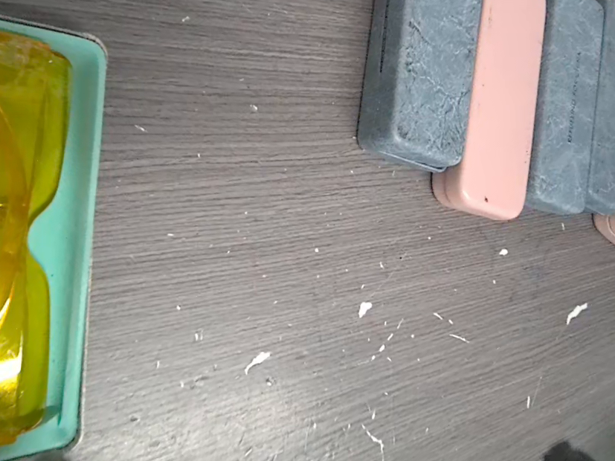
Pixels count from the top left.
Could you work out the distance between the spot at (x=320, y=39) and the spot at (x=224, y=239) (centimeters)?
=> 12.2
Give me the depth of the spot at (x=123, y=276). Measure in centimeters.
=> 23.2
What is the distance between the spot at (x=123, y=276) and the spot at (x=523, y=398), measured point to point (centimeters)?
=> 32.0
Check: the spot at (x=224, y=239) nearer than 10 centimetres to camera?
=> No
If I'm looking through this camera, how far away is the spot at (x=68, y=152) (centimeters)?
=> 19.9
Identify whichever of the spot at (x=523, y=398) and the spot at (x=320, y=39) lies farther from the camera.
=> spot at (x=523, y=398)
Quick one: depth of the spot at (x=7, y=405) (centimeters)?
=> 19.9
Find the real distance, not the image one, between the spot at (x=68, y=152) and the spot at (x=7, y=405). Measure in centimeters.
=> 9.6
